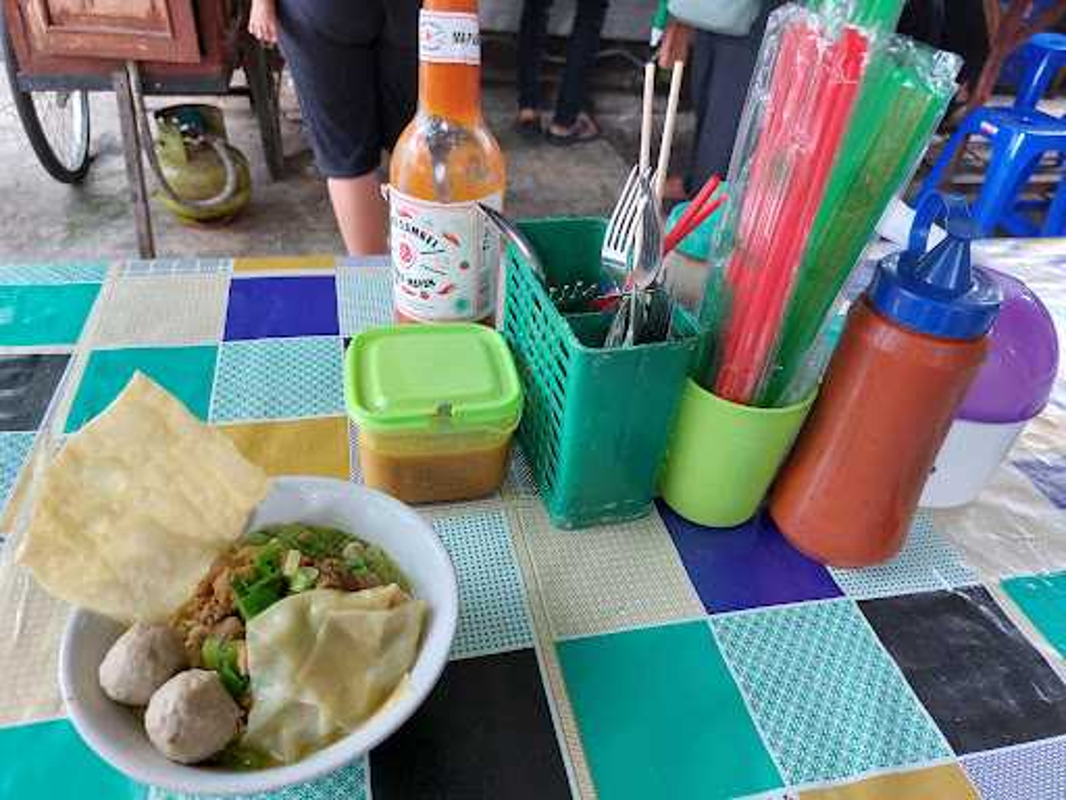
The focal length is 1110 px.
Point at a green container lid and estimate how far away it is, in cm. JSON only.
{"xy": [432, 380], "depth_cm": 50.3}
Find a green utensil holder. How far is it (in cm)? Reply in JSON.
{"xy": [588, 386], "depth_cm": 47.3}
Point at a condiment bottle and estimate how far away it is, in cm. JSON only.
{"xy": [887, 398], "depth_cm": 48.3}
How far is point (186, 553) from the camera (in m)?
0.431
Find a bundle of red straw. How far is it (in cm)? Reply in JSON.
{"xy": [785, 192], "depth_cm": 45.1}
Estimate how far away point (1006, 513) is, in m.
0.582
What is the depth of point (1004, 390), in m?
0.536
